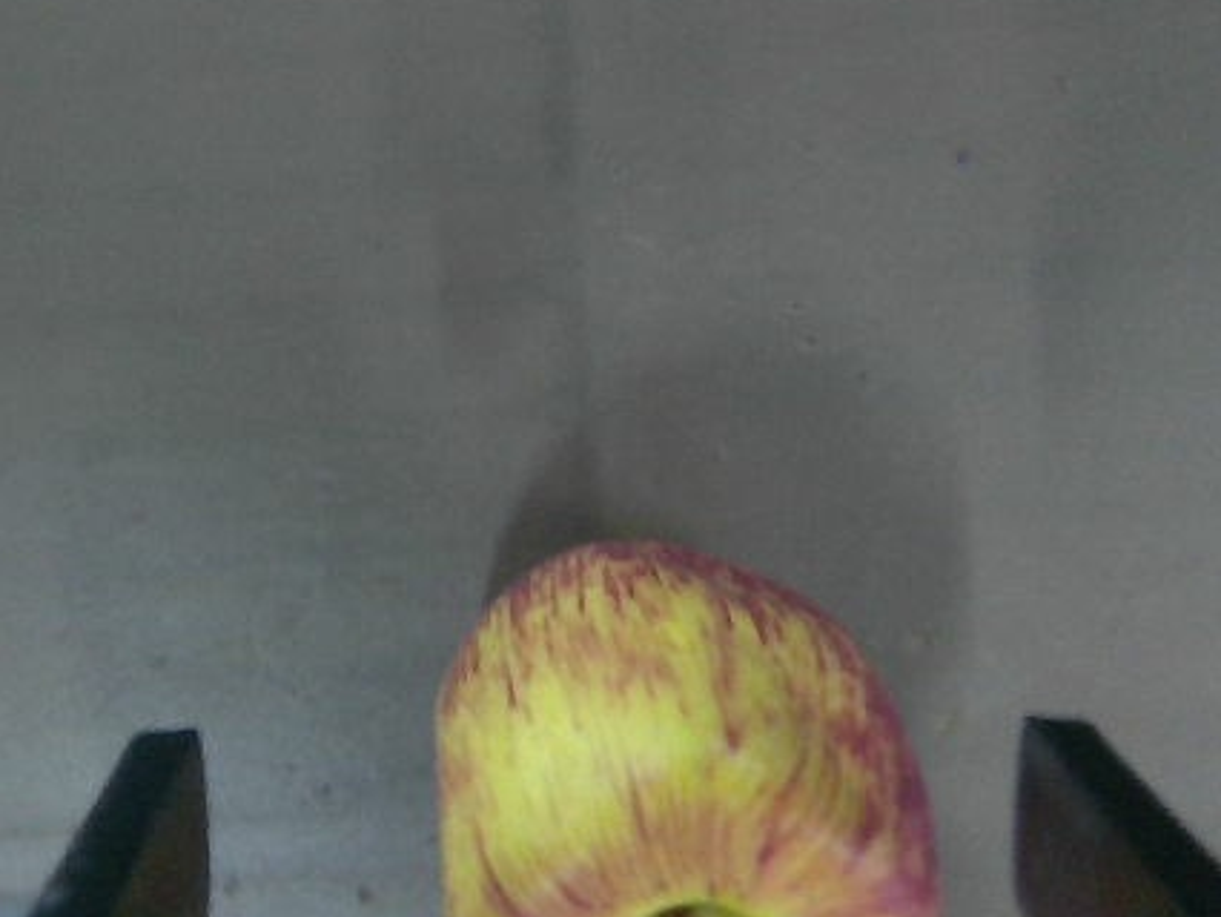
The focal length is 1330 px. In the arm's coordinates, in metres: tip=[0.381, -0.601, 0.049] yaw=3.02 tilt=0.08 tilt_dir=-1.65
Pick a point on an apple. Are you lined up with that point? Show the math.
Apple: at (680, 772)
Where the gripper would land: (603, 761)
Offset right in the picture ≈ 0.008 m
Offset up in the picture ≈ 0.003 m
Picture right, in the arm's axes = (cos(yaw), sin(yaw)) = (cos(3.02), sin(3.02)) = (-0.993, 0.121)
Picture up, in the arm's axes = (-sin(yaw), cos(yaw)) = (-0.121, -0.993)
Move = offset right · picture right + offset up · picture up = 0.008 · (-0.993, 0.121) + 0.003 · (-0.121, -0.993) = (-0.008, -0.002) m
Goal = tip + move = (0.381, -0.601) + (-0.008, -0.002) = (0.373, -0.603) m
Distance to move = √((-0.008)² + (-0.002)²) = 0.008 m
Lined up (within 0.02 m)? 0.008 < 0.02, so yes
